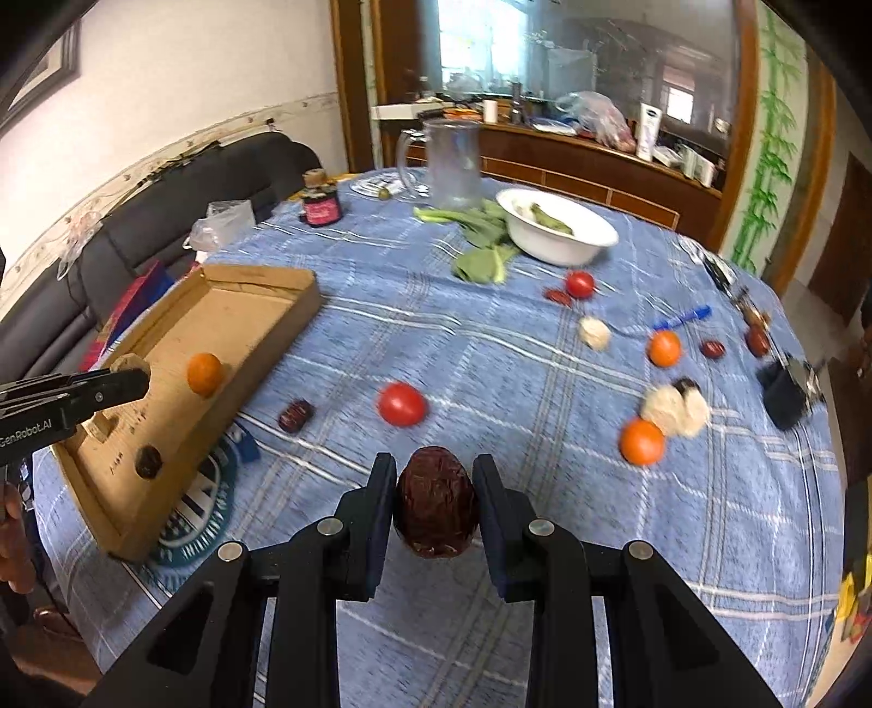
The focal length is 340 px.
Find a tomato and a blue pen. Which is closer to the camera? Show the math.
Tomato: pixel (402, 404), depth ~ 21.7 cm
Blue pen: pixel (680, 318), depth ~ 29.6 cm
Comparison: 21.7 < 29.6
Answer: tomato
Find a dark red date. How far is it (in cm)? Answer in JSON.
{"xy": [436, 501], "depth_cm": 9.3}
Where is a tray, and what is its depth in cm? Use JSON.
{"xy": [256, 283], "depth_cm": 33.5}
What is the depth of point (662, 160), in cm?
58.9
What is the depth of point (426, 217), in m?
0.443
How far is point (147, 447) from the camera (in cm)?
18.9
